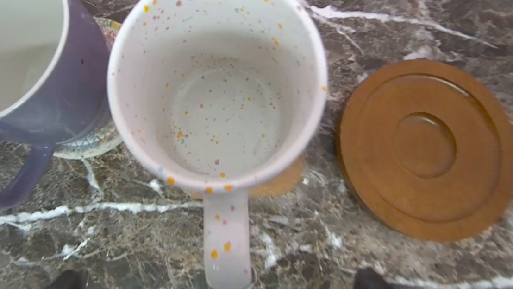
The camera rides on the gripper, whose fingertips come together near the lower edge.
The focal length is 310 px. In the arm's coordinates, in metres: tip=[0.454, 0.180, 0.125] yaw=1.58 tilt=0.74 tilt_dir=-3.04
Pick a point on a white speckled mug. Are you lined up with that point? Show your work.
White speckled mug: at (235, 80)
Spot straight below the gripper: (217, 268)
Error right in the picture ~ 0.007 m
Error up in the picture ~ 0.099 m
Picture right, in the arm's axes = (cos(yaw), sin(yaw)) = (cos(1.58), sin(1.58)) = (-0.009, 1.000)
Picture up, in the arm's axes = (-sin(yaw), cos(yaw)) = (-1.000, -0.009)
Move = error right * picture right + error up * picture up = 0.007 * (-0.009, 1.000) + 0.099 * (-1.000, -0.009) = (-0.099, 0.006) m
Goal = tip + move = (0.454, 0.180) + (-0.099, 0.006) = (0.355, 0.186) m
Distance to move = sqrt((-0.099)**2 + 0.006**2) = 0.099 m
Lined up (within 0.02 m)? 0.099 >= 0.02, so no
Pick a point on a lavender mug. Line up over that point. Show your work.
Lavender mug: at (0, 56)
Spot straight below the gripper: (217, 268)
Error right in the picture ~ -0.150 m
Error up in the picture ~ 0.109 m
Picture right, in the arm's axes = (cos(yaw), sin(yaw)) = (cos(1.58), sin(1.58)) = (-0.009, 1.000)
Picture up, in the arm's axes = (-sin(yaw), cos(yaw)) = (-1.000, -0.009)
Move = error right * picture right + error up * picture up = -0.150 * (-0.009, 1.000) + 0.109 * (-1.000, -0.009) = (-0.108, -0.151) m
Goal = tip + move = (0.454, 0.180) + (-0.108, -0.151) = (0.346, 0.029) m
Distance to move = sqrt((-0.108)**2 + (-0.151)**2) = 0.186 m
Lined up to begin with (within 0.02 m)? 0.186 >= 0.02, so no
